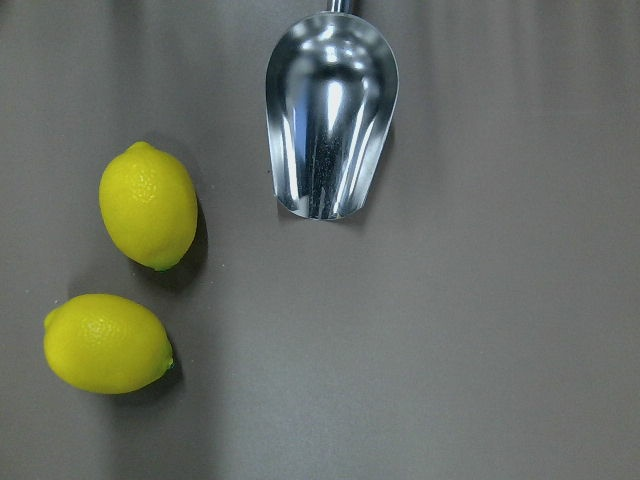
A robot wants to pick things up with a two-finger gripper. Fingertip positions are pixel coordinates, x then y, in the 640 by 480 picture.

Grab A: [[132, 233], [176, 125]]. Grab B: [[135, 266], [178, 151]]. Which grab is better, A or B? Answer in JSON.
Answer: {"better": "B", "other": "finger_hits_object"}

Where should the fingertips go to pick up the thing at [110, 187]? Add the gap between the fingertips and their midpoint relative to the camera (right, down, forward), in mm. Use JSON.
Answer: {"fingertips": [[123, 260], [175, 149]], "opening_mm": 90, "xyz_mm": [-126, -25, 340]}

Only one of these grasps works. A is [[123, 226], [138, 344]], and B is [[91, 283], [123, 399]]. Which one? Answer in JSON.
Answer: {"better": "B", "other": "finger_hits_object"}

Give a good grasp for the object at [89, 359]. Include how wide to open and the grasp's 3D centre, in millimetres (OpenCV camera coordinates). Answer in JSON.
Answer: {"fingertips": [[84, 287], [141, 393]], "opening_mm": 90, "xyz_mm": [-155, 76, 344]}

